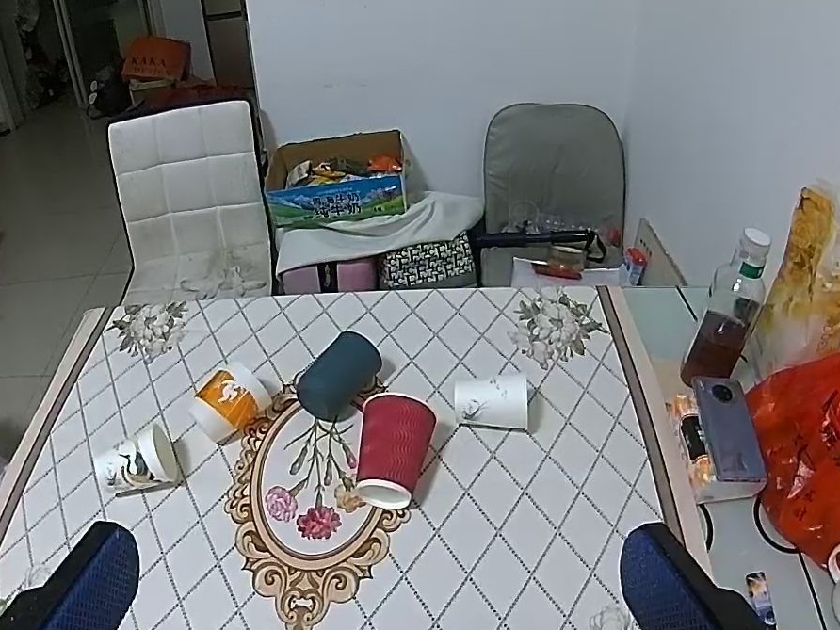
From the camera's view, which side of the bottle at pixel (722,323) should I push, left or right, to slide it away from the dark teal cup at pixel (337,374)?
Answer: left
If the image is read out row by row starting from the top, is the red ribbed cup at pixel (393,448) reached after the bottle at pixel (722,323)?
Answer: yes
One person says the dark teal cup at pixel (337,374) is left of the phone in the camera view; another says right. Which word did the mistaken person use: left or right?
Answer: right
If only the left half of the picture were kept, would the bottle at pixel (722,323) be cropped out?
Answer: yes
